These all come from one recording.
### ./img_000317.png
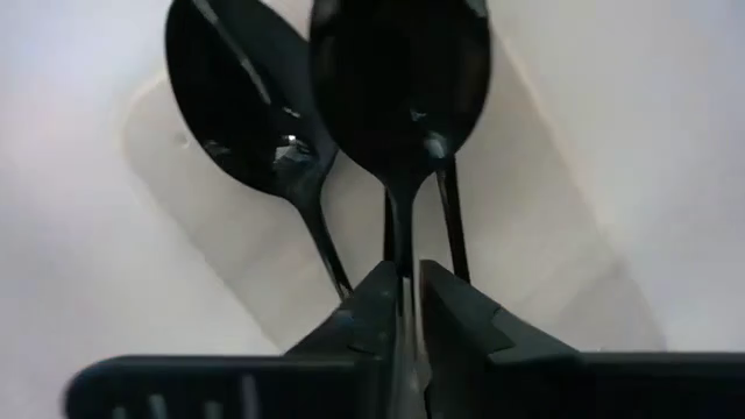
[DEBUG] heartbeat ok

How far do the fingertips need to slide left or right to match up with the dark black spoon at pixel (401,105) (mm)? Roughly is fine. 4 millimetres to the left.
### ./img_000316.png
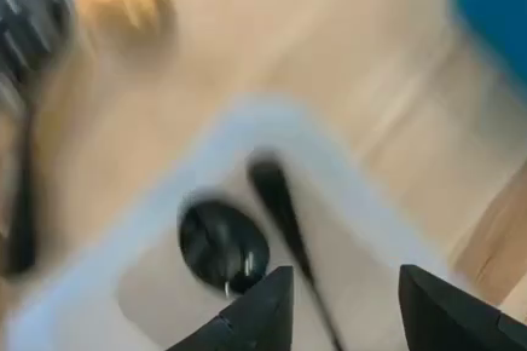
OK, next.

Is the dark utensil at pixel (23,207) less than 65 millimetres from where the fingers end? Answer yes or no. No.
